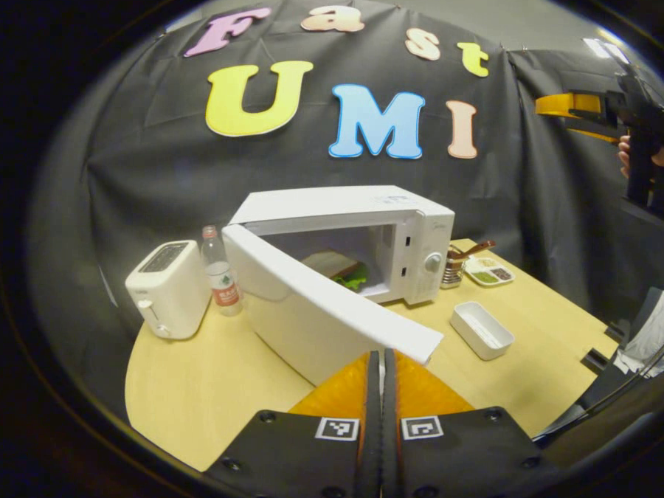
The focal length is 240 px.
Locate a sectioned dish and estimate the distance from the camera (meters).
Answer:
[489,271], 0.655 meters

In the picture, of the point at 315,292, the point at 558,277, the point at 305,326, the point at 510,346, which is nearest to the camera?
the point at 315,292

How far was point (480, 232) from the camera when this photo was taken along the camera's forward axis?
0.95 meters

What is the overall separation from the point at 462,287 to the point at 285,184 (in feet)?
2.18

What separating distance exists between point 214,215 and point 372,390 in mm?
757

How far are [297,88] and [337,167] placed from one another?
348 millimetres

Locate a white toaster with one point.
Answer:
(163, 287)

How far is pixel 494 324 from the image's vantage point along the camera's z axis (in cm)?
41.5

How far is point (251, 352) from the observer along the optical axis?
1.411 ft

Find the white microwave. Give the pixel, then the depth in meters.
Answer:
(381, 220), 0.452 meters

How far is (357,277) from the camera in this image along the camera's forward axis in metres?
0.59

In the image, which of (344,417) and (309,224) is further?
(309,224)

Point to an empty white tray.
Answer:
(482, 330)

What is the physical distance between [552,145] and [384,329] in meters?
1.20

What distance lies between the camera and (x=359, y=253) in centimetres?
62.7

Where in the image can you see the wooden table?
(203, 390)

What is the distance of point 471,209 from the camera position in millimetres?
913

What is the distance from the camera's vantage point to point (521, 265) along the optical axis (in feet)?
3.05

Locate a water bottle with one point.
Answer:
(218,276)

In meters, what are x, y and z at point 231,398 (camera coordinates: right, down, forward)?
(-0.200, 0.297, 0.313)

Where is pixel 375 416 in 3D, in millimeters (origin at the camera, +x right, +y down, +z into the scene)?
(12, 76, 70)

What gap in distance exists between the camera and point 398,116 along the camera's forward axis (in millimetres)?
718

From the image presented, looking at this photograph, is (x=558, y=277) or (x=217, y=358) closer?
(x=217, y=358)
